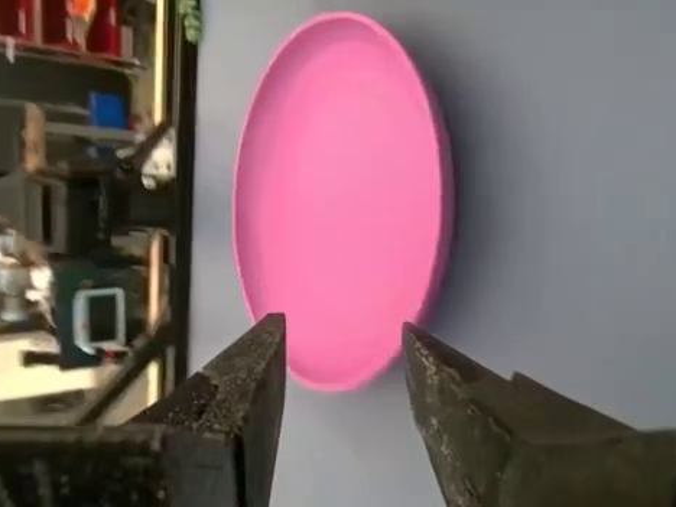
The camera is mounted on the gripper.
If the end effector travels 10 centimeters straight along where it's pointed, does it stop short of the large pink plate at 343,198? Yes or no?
Yes
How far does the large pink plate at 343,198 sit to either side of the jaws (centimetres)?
1.7 centimeters right
